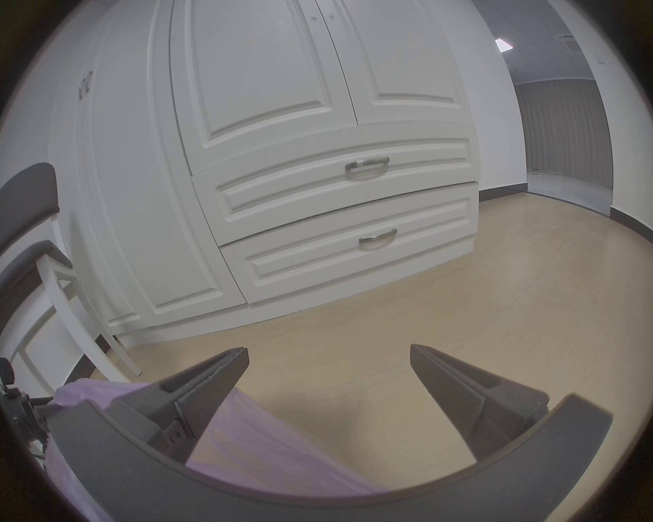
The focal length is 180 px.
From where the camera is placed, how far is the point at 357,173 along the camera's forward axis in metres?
0.377

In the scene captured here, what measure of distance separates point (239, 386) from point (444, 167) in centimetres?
75.7

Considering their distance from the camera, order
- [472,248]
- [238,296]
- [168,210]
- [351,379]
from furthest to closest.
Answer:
[472,248]
[238,296]
[168,210]
[351,379]

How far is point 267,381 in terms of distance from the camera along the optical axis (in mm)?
328

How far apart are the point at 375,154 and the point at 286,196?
230 millimetres

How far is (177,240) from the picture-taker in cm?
36.9

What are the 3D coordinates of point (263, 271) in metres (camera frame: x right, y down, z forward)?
(-0.164, 0.025, 0.443)

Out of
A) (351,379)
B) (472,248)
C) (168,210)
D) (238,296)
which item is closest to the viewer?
(351,379)

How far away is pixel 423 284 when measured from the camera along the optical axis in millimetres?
485

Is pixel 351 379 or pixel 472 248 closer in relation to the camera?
pixel 351 379

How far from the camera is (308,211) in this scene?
0.397 m

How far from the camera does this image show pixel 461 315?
0.346 metres

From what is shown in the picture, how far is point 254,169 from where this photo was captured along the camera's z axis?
341 mm

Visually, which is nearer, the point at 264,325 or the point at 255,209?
the point at 255,209

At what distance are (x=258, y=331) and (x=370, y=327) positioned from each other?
1.054 feet

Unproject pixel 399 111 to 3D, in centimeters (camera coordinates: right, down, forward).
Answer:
(17.9, -36.8, 33.1)

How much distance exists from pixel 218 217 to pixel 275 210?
139 millimetres

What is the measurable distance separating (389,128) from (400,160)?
0.083m

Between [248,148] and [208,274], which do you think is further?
[208,274]

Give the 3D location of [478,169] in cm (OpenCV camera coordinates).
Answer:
(48.4, -29.2, 41.0)

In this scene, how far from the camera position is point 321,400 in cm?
27.1

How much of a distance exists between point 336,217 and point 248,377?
433mm

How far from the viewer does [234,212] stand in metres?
0.370
